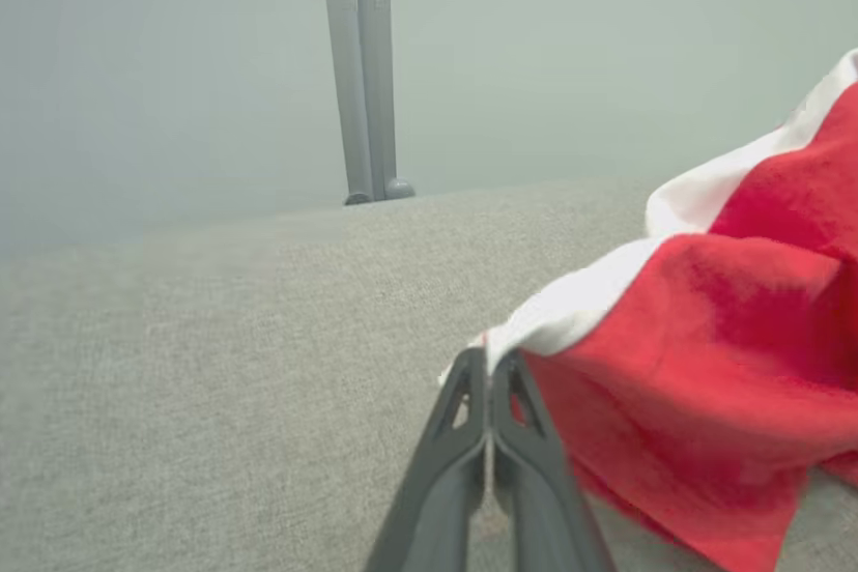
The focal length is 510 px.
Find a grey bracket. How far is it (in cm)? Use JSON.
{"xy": [362, 5], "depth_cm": 55.2}
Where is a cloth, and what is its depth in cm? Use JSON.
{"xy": [794, 337], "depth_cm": 14.8}
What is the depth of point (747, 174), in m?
0.160
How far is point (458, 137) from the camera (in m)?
0.696
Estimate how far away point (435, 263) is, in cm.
29.8
